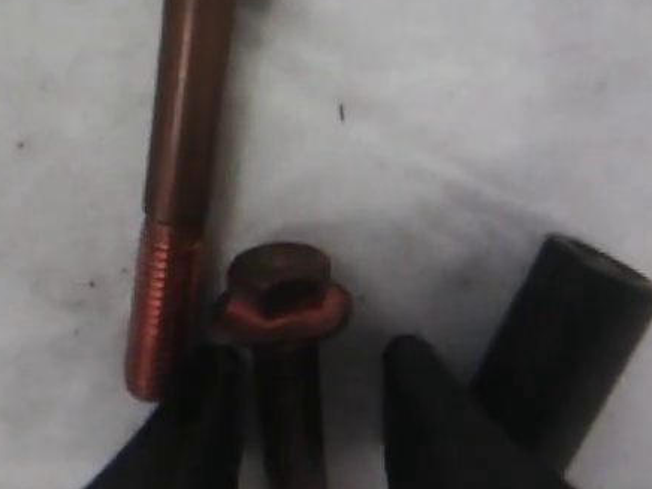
> How far away from the viewer does the bench seen at (536, 72) sit? Answer in cm. No need to be exact.
11 cm
> Please verify whether the lens is less than 8 cm from the point at (461, 353). Return a boolean.
False
> Give the depth of the point at (353, 277) relative to the camera. Answer in cm. No need to be exact.
12 cm
> 6.4 cm: is the point at (610, 350) farther than that from the camera? Return a boolean.
True
> How far is the copper bolt seen at (283, 293) from the bench seen at (536, 72)? Answer in cm. No need to be exact.
5 cm
